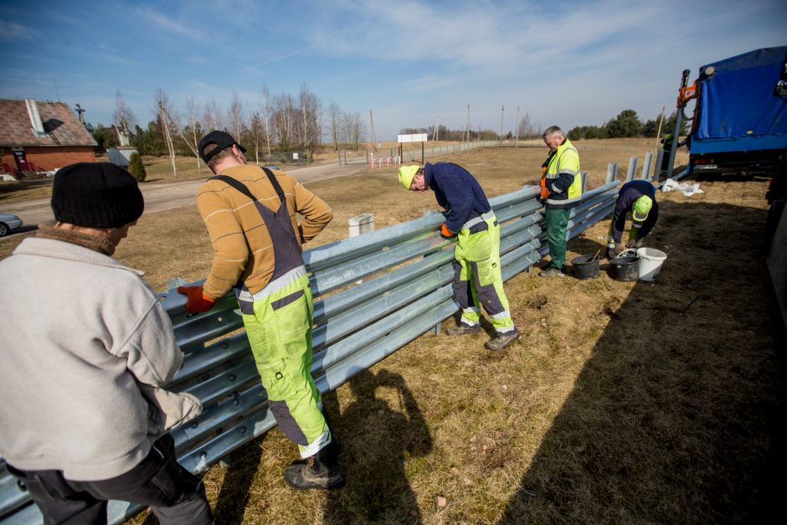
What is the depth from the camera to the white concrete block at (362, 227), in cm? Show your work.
Edges: (347, 229), (374, 220)
Actual span across the view ≈ 28.6 cm
Span in pixels = √((374 − 347)² + (229 − 220)²) = 28 px
Focal length ≈ 350 px
Distance from the camera = focal length × actual span ÷ span in pixels = 350 × 28.6 ÷ 28 = 357.5 cm
